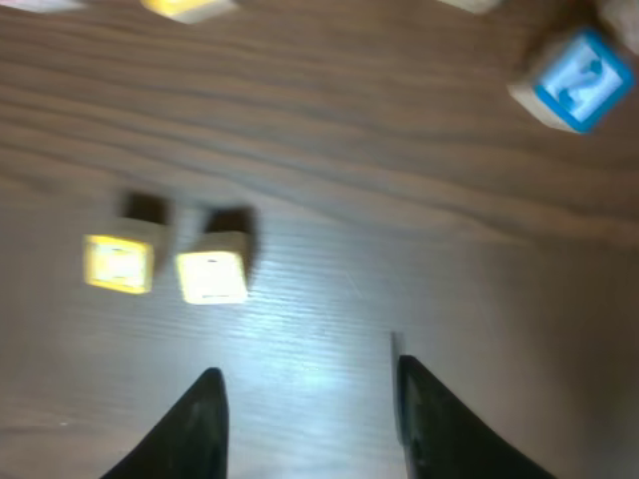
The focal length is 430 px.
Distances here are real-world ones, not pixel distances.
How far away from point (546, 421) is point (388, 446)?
10.4 cm

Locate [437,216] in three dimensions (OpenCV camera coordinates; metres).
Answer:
(0.064, -0.013, 0.241)

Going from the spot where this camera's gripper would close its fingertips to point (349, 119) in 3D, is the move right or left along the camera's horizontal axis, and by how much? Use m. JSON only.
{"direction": "right", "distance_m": 0.020}

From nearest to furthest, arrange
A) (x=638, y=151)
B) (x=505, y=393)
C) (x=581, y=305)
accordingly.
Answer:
(x=638, y=151) < (x=581, y=305) < (x=505, y=393)

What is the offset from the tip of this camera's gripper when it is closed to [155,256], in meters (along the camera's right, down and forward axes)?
(-0.085, -0.025, 0.137)

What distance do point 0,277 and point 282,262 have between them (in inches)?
7.25

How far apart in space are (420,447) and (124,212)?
221 millimetres

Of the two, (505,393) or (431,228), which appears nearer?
(431,228)

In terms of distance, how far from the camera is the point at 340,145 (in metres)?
0.229

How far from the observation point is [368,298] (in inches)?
10.24

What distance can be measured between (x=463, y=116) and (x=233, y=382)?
215mm

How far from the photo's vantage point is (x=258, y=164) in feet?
0.768

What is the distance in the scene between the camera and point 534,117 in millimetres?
221

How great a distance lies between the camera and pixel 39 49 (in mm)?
217

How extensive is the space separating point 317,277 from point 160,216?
9.9 centimetres

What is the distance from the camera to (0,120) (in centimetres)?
23.1

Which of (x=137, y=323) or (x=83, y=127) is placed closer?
(x=83, y=127)

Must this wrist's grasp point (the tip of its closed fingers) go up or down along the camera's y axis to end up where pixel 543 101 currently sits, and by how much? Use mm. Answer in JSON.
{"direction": "up", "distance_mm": 94}

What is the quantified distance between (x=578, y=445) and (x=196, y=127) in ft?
1.031

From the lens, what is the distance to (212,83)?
22.0cm

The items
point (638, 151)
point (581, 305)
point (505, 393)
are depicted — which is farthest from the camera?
point (505, 393)

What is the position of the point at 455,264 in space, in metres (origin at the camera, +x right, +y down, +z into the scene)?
(0.078, 0.014, 0.250)

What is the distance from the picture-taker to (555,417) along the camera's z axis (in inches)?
11.20

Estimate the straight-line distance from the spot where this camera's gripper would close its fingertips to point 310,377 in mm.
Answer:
195

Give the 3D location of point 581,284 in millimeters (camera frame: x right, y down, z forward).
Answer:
(149, 25, 251)

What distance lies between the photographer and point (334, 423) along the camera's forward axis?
0.295 m
